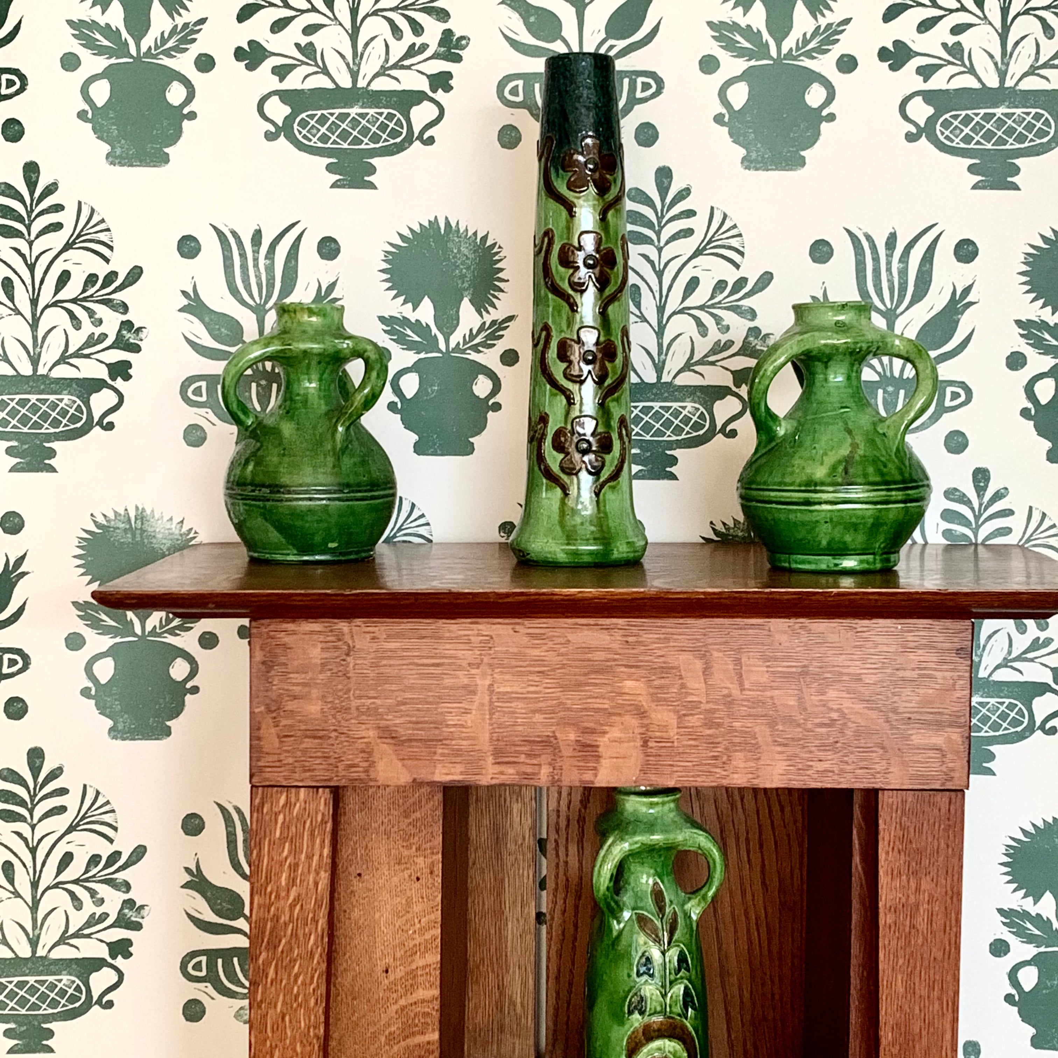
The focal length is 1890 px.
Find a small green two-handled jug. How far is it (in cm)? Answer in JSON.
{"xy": [836, 445], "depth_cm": 122.5}
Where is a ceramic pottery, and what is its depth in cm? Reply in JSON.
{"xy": [579, 331], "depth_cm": 125.4}
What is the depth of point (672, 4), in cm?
139.8
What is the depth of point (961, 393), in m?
1.42
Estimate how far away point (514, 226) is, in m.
1.41
